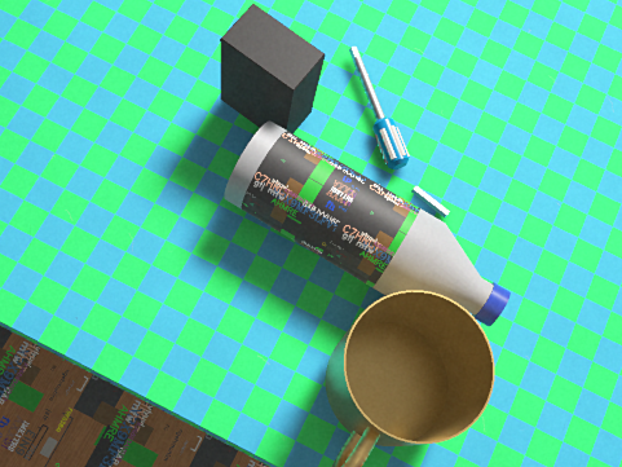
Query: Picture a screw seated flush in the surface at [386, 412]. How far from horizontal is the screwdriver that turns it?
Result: 90 degrees
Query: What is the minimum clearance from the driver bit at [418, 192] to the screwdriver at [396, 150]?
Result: 18 millimetres
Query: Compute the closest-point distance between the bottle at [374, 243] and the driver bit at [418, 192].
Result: 29 millimetres
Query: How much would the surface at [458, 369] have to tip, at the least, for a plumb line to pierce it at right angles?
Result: 89 degrees
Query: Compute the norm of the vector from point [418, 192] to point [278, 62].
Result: 157 millimetres
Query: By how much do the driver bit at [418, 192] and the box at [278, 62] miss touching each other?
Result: 104 millimetres
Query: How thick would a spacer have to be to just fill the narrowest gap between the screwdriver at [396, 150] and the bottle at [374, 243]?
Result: 36 millimetres
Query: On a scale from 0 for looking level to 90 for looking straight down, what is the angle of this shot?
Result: 71 degrees
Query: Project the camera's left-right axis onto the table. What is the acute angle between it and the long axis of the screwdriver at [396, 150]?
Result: 71 degrees
